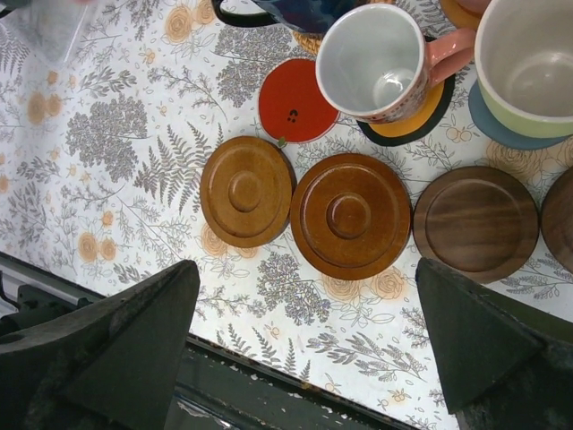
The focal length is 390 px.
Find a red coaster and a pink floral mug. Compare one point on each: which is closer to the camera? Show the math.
Red coaster: at (298, 116), depth ≈ 35.9 cm
Pink floral mug: at (380, 67), depth ≈ 30.3 cm
Compare the depths: 30.3 < 35.9
Closer: pink floral mug
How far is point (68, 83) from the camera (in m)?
0.512
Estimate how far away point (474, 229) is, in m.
0.293
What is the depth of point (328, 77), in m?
0.258
